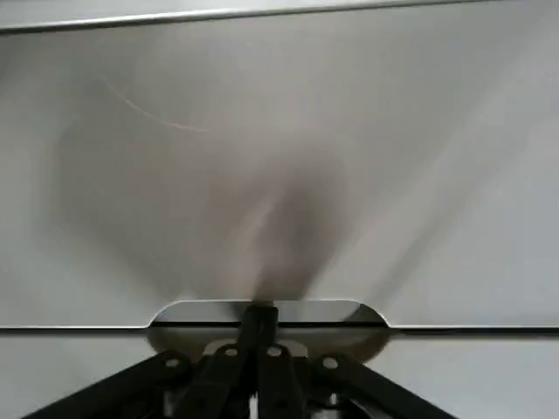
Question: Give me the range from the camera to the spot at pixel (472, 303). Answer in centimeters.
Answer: It's about 14.0 centimetres away.

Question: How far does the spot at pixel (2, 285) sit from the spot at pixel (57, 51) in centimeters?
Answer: Around 11.5 centimetres, point to point.

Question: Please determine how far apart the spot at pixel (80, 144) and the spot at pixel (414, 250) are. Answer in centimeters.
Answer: Somewhere around 16.0 centimetres.

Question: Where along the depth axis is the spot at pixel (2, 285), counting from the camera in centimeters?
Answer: Around 16.1 centimetres.

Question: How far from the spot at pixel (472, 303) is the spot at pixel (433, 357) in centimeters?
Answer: 2.8 centimetres

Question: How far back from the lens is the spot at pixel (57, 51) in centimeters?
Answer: Looks like 16.1 centimetres.

